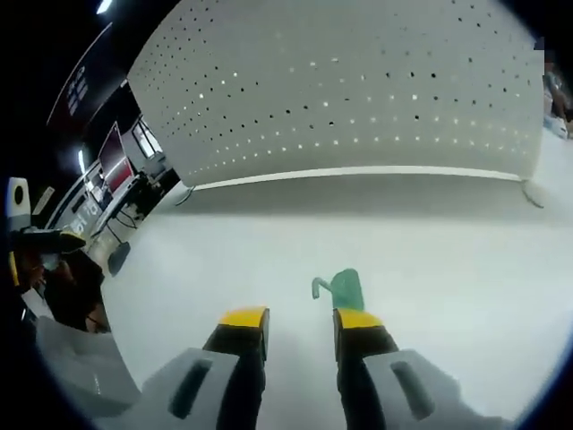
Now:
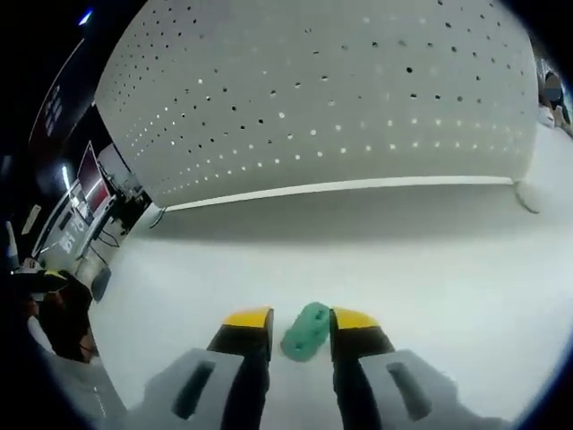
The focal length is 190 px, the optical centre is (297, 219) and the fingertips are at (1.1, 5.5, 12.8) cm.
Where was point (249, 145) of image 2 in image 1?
[276, 132]
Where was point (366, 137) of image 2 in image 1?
[383, 130]
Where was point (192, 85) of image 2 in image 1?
[227, 76]
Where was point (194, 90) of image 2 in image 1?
[227, 80]
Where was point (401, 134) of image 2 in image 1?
[418, 130]
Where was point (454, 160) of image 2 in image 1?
[467, 156]
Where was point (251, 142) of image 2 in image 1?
[277, 130]
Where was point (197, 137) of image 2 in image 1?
[228, 122]
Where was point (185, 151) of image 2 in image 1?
[216, 135]
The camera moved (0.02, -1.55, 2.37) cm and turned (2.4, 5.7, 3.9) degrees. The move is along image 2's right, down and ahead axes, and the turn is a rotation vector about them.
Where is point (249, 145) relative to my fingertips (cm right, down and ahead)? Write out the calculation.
In image 1: (276, 132)
Lens distortion: small
Corrected for the turn = (276, 132) rotated by (-2.4, -5.7, -3.9) degrees = (252, 142)
Parallax in x = 252 - 249 = 3 px, too small to triangulate
Estimated depth: about 20.6 cm
Right of the camera: about -5.7 cm
Down from the camera: about -8.7 cm
Offset = (right, down, depth) - fingertips = (-5.7, -8.7, 20.6) - (1.1, 5.5, 12.8) = (-6.8, -14.2, 7.8) cm
Would the fingertips close on that exact spot? no
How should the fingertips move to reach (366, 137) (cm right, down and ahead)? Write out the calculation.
In image 1: (383, 130)
Lens distortion: too large to triangulate
Estimated depth: about 16.5 cm
Right of the camera: about 6.7 cm
Down from the camera: about -8.1 cm
Offset = (right, down, depth) - fingertips = (6.7, -8.1, 16.5) - (1.1, 5.5, 12.8) = (5.6, -13.6, 3.7) cm
Would the fingertips close on that exact spot? no
